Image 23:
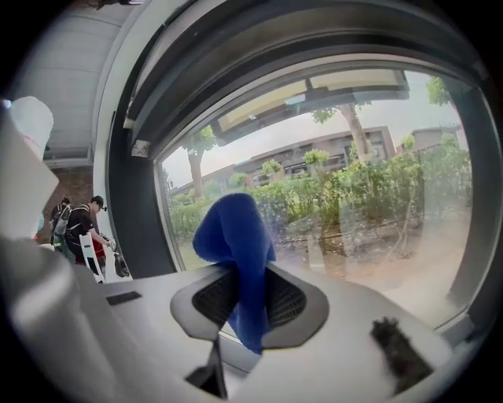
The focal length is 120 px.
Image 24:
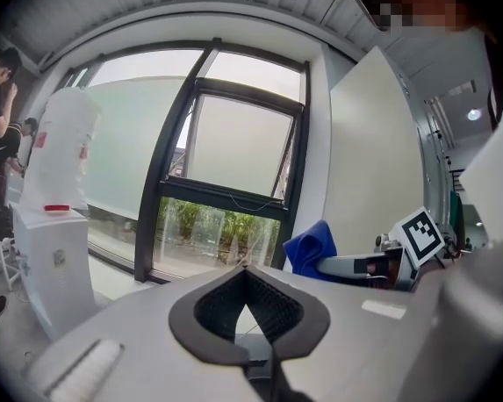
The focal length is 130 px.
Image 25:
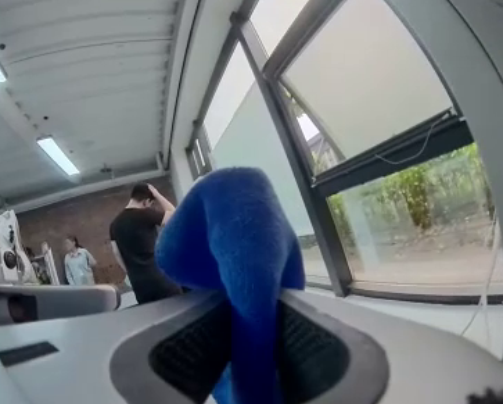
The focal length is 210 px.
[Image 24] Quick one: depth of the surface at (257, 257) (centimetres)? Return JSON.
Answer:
{"answer_cm": 101.0}
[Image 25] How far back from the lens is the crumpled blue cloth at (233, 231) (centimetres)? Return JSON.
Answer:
{"answer_cm": 9.7}
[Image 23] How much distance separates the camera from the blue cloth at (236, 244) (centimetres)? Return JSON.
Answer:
{"answer_cm": 9.2}
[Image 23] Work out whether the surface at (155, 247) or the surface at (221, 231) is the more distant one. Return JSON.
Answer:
{"answer": "surface at (155, 247)"}
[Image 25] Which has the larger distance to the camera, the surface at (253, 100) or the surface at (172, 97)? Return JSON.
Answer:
{"answer": "surface at (172, 97)"}
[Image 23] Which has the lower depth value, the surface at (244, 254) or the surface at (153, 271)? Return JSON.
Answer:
{"answer": "surface at (244, 254)"}
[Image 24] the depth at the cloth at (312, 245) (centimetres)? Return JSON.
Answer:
{"answer_cm": 18.4}
